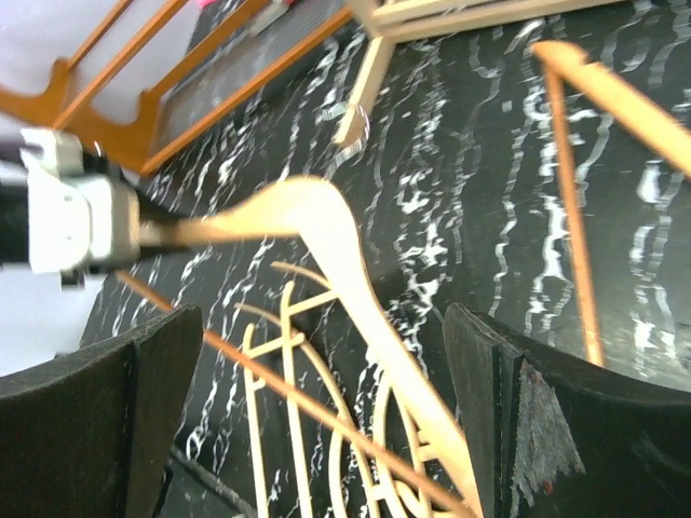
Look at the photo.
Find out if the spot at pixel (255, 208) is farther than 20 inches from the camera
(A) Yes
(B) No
(B) No
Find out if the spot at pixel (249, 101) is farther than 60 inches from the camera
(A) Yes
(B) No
(B) No
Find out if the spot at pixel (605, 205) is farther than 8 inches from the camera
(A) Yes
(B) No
(A) Yes
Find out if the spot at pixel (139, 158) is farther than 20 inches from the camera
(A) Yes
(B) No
(A) Yes
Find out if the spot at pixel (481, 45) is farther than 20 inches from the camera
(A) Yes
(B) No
(B) No
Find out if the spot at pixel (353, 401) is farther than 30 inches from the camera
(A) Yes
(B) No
(B) No
